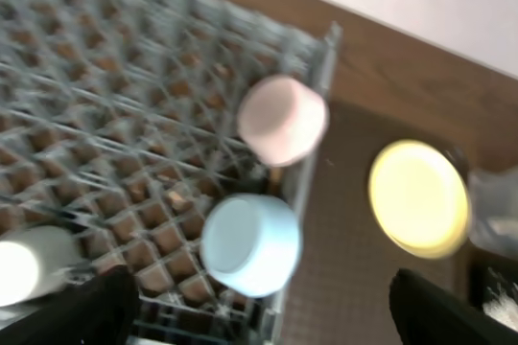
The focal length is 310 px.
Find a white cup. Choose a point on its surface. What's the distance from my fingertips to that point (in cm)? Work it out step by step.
Where the fingertips would meet: pixel (260, 283), depth ≈ 9.5 cm
White cup: pixel (7, 271), depth ≈ 27.2 cm
Ahead = object depth - fingertip depth = 27.2 - 9.5 = 17.7 cm
Right of the fingertips ≈ -22.6 cm
Down from the fingertips ≈ 5.4 cm
Straight-line distance = sqrt(ahead^2 + right^2 + down^2) = sqrt(17.7^2 + (-22.6)^2 + 5.4^2) = 29.2 cm
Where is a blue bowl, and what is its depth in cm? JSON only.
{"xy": [252, 243], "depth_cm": 31.4}
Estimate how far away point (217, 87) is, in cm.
46.4
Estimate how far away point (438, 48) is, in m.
0.627
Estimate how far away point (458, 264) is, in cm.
50.5
